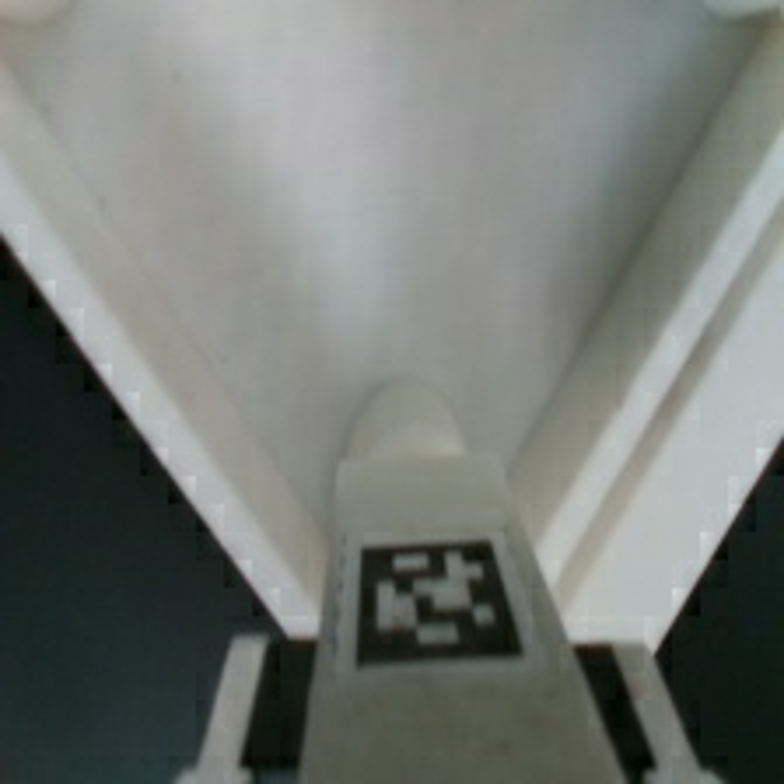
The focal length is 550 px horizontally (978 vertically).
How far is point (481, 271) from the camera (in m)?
0.138
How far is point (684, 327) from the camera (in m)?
0.117
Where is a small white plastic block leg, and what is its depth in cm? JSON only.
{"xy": [407, 418], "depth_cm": 12.5}
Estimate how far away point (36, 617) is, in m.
0.141
